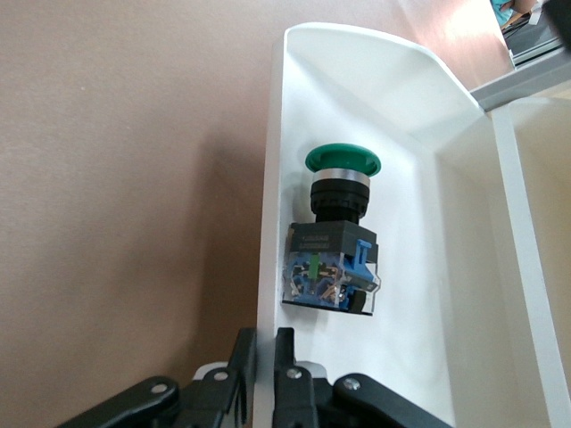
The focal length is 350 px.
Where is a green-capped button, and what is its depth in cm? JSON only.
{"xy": [337, 155], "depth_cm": 18.2}
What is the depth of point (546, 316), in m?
0.211
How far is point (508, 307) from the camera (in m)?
0.277
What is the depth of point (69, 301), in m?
0.175
